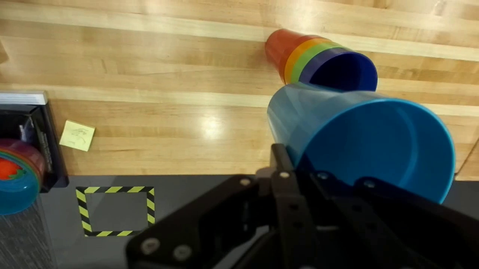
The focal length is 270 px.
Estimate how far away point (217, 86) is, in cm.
53.7
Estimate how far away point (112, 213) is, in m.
1.865
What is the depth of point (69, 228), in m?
1.872
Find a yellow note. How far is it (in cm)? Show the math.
Position in the image: (77, 135)
Edges: (73, 148), (80, 124)
Apparent size = √((80 - 73)² + (148 - 124)²) = 25 px
Physical size ≈ 5.0 cm
Depth = focal length × physical size / apparent size = 270 × 5.0 / 25 = 54.0 cm
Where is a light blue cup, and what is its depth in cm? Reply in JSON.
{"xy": [365, 133], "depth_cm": 21.1}
